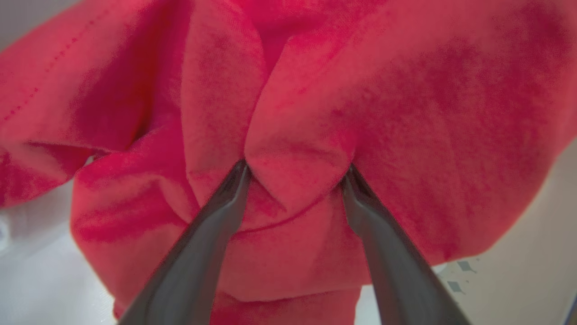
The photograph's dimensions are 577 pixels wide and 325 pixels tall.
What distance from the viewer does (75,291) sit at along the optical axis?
123mm

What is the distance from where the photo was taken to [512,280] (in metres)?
0.094

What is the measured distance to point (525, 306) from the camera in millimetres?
87

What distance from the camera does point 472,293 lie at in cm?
10.5

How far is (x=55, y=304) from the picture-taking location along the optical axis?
0.116 m

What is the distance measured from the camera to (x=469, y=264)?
0.111 m

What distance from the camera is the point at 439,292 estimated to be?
0.054 meters
